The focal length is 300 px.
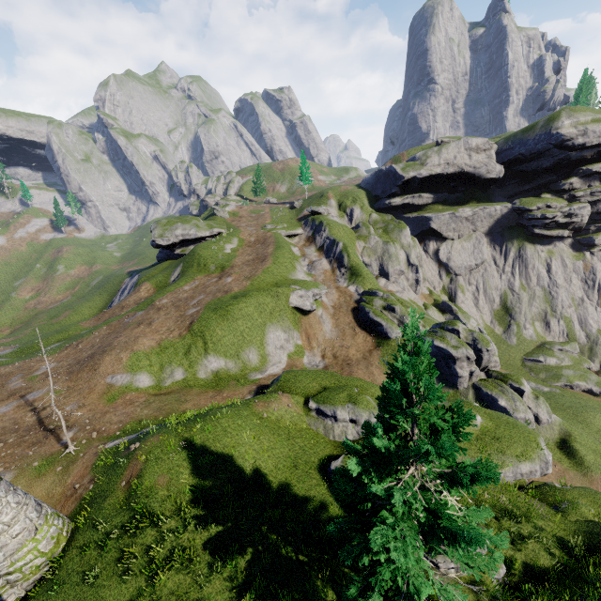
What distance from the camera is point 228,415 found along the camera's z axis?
20.0 m

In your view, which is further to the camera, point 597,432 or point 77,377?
point 597,432

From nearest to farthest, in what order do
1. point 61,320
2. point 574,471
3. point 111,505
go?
point 111,505 → point 574,471 → point 61,320

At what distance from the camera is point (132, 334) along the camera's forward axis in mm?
32125

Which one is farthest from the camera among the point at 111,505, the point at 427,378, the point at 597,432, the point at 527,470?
the point at 597,432

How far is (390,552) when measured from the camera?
7605 mm

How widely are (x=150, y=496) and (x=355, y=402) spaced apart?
13.7 meters

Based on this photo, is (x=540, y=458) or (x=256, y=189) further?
(x=256, y=189)

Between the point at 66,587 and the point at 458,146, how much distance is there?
75.3m

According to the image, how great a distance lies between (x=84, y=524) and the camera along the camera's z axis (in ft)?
50.8

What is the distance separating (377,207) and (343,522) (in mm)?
64238

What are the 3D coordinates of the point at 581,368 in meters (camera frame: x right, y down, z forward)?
(46.80, 11.33, 50.00)

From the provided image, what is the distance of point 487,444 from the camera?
1869cm

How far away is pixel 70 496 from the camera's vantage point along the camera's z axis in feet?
58.9

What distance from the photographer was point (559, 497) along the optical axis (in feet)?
55.4

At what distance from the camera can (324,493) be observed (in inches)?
667

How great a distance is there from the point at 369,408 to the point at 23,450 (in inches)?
956

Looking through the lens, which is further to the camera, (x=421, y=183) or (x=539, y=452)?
(x=421, y=183)

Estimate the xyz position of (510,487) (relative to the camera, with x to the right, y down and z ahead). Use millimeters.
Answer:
(11710, 10452, 16766)

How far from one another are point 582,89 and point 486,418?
96.2m

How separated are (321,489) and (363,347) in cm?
2015

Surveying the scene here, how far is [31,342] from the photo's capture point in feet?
132

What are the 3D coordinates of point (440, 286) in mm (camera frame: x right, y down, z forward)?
(28265, -2741, 60500)
